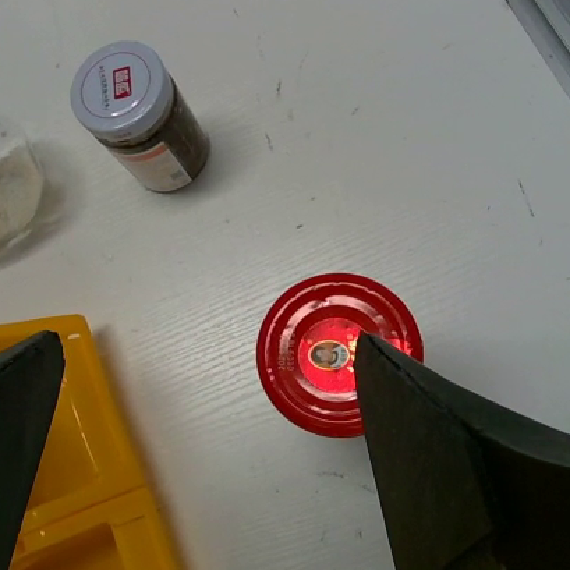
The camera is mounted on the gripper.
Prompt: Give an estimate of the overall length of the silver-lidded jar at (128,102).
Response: 4.1 in

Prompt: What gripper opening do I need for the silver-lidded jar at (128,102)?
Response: 2.3 in

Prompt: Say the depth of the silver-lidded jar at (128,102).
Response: 12.5 in

